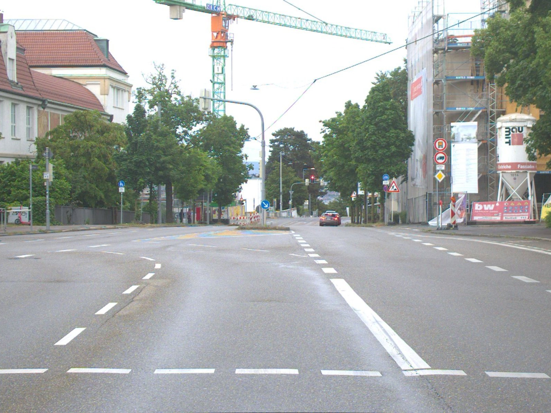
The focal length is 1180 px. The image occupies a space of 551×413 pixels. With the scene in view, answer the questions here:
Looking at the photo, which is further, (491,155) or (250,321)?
(491,155)

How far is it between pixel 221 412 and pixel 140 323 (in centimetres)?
561

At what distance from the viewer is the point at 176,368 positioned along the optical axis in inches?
401

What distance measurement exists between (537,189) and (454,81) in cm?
1064

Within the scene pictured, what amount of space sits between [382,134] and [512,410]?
67.7 metres

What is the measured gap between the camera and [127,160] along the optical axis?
77792 millimetres

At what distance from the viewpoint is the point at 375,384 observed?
9.45 meters

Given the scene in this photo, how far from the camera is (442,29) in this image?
75516 millimetres

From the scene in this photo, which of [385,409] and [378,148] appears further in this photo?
[378,148]

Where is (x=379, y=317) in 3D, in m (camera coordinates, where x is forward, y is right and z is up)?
(14.35, 1.26, -1.35)

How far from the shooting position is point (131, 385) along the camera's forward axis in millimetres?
9251

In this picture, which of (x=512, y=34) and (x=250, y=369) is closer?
(x=250, y=369)

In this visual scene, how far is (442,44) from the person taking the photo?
75386 mm

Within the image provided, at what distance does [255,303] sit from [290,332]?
3.42 m

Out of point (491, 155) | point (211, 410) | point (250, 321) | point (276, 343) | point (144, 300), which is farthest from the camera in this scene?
point (491, 155)

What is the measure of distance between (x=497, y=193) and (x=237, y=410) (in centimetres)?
6960

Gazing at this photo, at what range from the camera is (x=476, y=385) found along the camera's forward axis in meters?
9.30

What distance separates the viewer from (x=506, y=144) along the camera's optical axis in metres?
74.4

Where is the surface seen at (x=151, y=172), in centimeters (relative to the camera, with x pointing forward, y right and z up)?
(7802, -819, 225)

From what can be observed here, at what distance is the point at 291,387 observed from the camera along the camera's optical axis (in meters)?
9.11

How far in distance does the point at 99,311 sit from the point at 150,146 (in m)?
63.1

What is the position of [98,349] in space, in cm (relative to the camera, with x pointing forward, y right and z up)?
(1143, -171, -137)

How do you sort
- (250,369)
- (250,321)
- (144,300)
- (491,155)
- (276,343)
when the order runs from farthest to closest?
(491,155), (144,300), (250,321), (276,343), (250,369)
